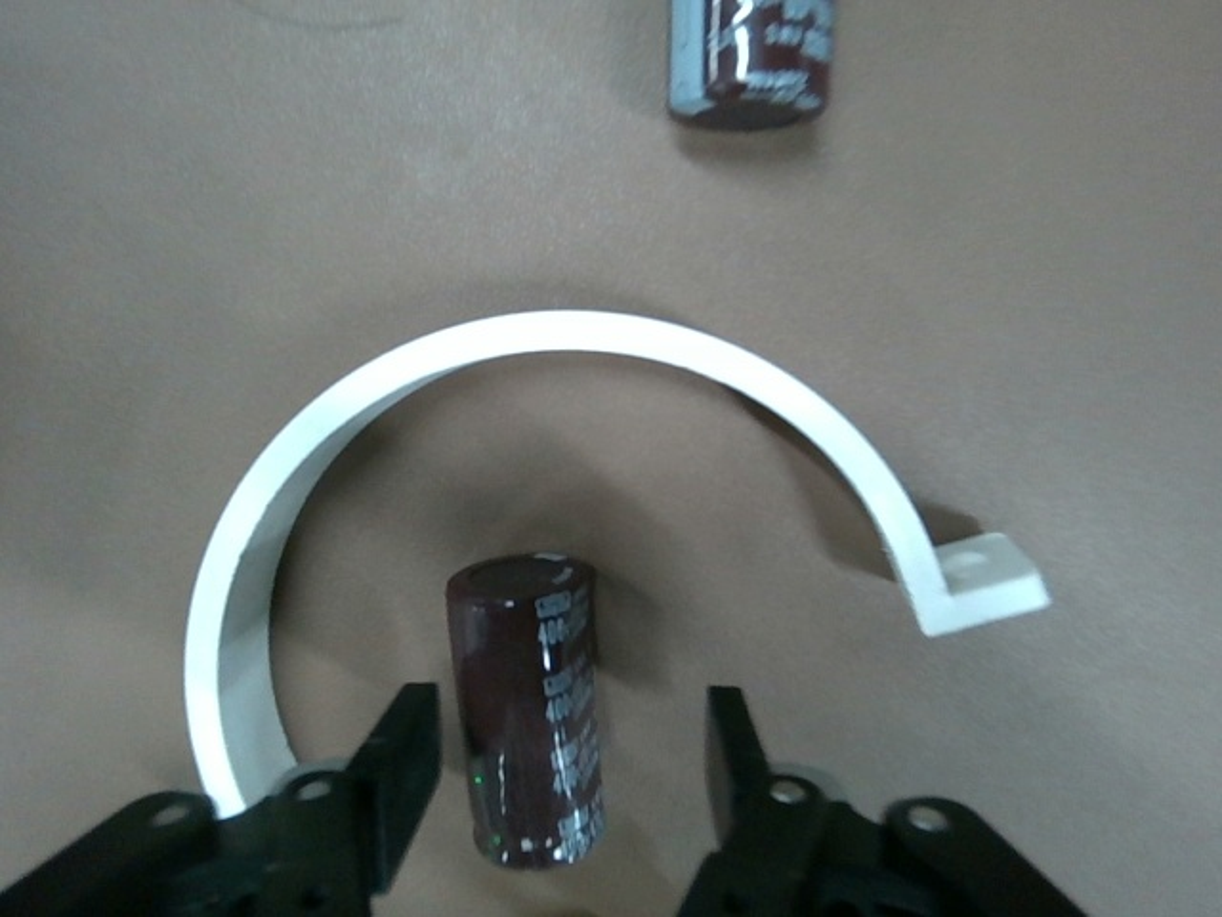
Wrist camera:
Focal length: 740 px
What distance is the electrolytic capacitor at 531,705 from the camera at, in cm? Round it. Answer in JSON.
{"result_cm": 15}
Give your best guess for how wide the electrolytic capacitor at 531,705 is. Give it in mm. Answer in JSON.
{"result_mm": 29}
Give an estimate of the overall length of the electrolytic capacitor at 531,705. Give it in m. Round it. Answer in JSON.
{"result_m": 0.07}
